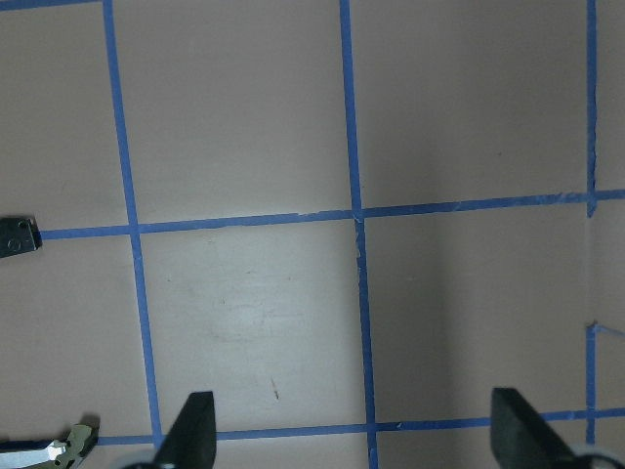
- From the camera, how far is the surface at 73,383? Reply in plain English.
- The surface at 73,383 sits about 20.0 inches away.
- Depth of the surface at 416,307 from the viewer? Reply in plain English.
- Roughly 19.3 inches.
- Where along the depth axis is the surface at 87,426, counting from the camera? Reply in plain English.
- Close to 19.4 inches.
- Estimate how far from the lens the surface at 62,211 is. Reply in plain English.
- 19.1 inches, roughly.
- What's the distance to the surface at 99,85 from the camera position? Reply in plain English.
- 18.4 inches or so.
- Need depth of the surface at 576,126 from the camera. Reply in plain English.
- The depth is 18.2 inches.
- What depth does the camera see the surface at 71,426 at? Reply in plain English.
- 20.3 inches.
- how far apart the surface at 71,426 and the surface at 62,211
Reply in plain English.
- Roughly 9.7 inches.
